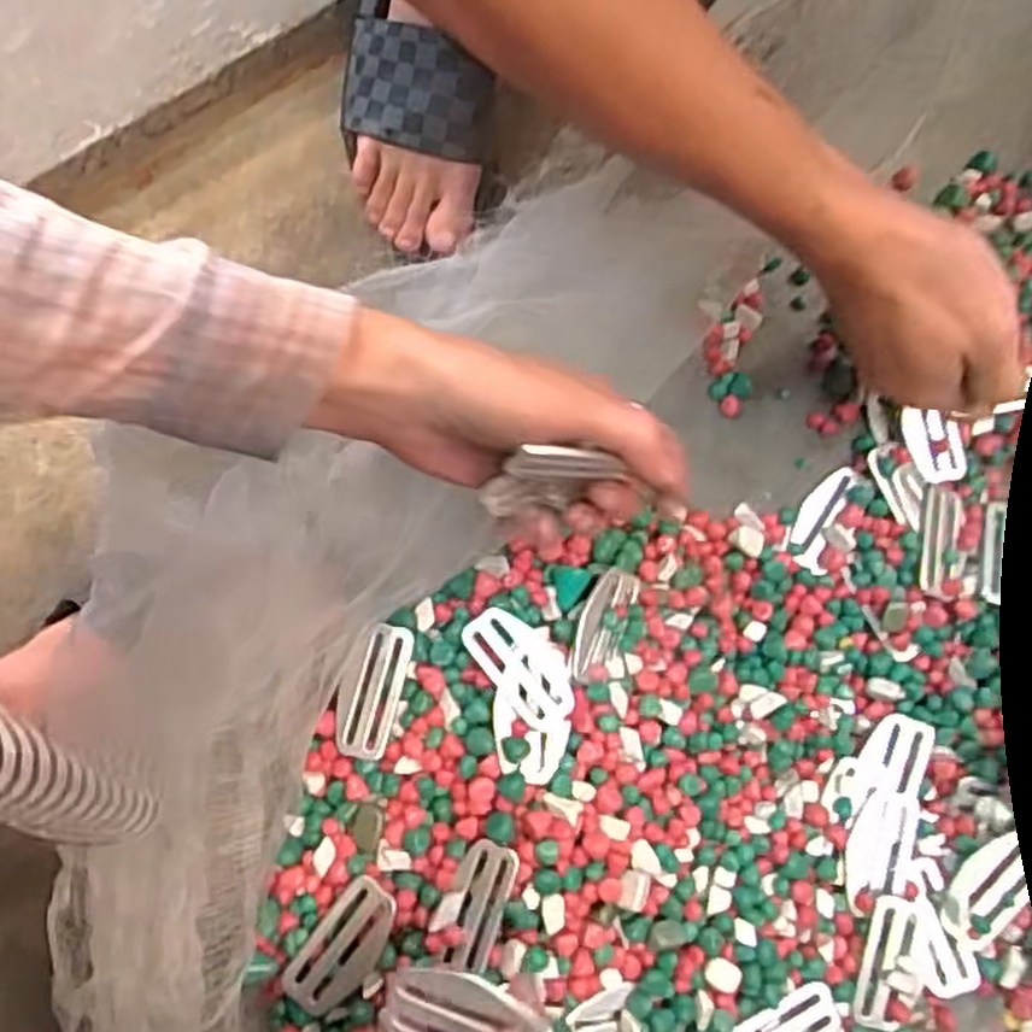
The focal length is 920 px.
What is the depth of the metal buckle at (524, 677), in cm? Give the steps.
Edge pixels: (480, 614), (566, 718)
Real size ≈ 6.1 cm
Apparent size = √((566 - 480)² + (718 - 614)²) = 135 px
Depth = focal length · real size / apparent size = 920 · 6.1 / 135 = 41.6 cm
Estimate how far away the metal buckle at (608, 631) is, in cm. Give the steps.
Edge pixels: (622, 570), (577, 681)
Real size ≈ 5.7 cm
Apparent size = √((622 - 577)² + (681 - 570)²) = 120 px
Depth = focal length · real size / apparent size = 920 · 5.7 / 120 = 43.7 cm
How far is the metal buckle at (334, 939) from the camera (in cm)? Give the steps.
Edge pixels: (387, 892), (299, 1006)
Real size ≈ 6.2 cm
Apparent size = √((387 - 299)² + (1006 - 892)²) = 144 px
Depth = focal length · real size / apparent size = 920 · 6.2 / 144 = 39.6 cm
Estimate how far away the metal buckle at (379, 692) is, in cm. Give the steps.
Edge pixels: (386, 623), (353, 758)
Real size ≈ 6.3 cm
Apparent size = √((386 - 353)² + (758 - 623)²) = 139 px
Depth = focal length · real size / apparent size = 920 · 6.3 / 139 = 41.7 cm
